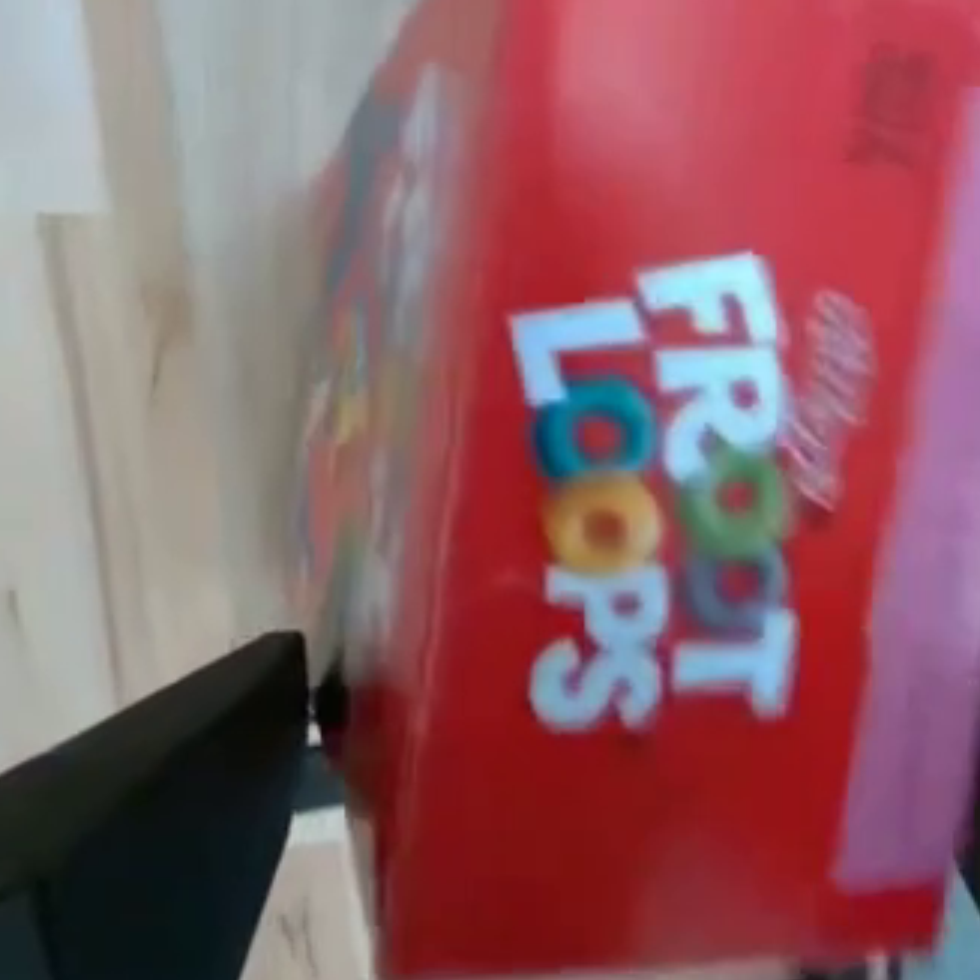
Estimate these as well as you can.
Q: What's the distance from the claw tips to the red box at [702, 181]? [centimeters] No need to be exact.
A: Looks like 6 centimeters.
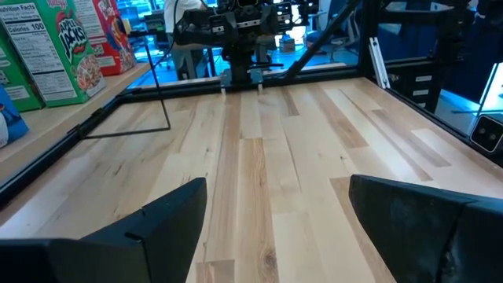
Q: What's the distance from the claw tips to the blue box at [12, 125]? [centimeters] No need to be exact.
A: Looks like 25 centimeters.
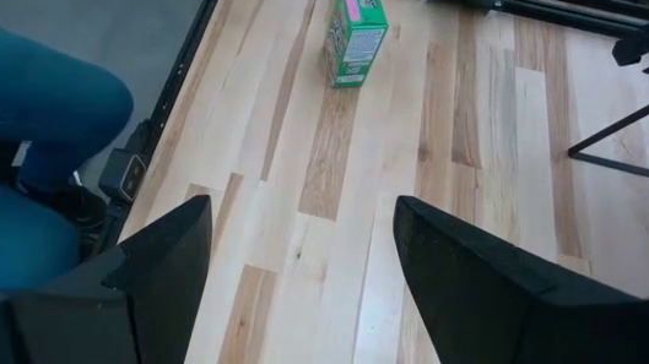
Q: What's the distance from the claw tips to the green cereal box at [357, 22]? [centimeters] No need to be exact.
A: Looks like 38 centimeters.
